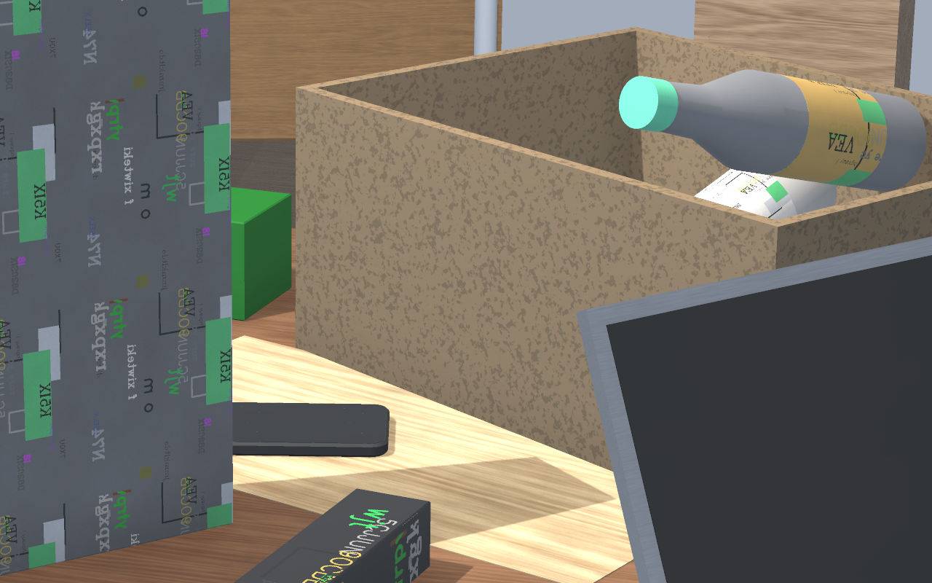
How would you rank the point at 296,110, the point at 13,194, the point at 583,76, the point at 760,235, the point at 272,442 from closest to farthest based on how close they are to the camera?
the point at 13,194, the point at 760,235, the point at 272,442, the point at 296,110, the point at 583,76

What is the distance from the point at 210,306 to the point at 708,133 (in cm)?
33.1

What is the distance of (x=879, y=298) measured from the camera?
4.497 feet

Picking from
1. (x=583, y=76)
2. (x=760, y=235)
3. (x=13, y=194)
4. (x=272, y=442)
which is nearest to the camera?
(x=13, y=194)

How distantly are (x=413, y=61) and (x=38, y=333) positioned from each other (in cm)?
207.7

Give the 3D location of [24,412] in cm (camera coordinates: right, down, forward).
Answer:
(-22.3, 6.1, 142.4)

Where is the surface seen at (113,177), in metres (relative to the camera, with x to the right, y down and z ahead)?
(-0.177, -0.057, 1.418)

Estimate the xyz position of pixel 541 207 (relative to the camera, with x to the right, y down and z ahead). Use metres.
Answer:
(0.043, -0.048, 1.602)

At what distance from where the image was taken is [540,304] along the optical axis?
1618 millimetres

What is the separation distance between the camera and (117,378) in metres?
1.45

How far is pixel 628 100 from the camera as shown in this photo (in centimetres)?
160.6

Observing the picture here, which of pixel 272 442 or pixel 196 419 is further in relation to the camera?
pixel 272 442

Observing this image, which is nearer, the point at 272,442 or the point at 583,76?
the point at 272,442

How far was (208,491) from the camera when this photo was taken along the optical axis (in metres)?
1.50

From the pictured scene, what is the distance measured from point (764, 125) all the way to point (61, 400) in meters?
0.46

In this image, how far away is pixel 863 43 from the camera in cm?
298.5

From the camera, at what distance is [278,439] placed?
5.300ft

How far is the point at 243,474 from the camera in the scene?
1583 millimetres

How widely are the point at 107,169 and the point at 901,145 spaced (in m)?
0.54

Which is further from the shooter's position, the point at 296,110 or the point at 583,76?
the point at 583,76

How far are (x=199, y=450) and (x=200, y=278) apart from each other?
0.10m

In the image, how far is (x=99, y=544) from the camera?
4.822 feet

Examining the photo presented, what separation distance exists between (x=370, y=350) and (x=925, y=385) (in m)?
0.46
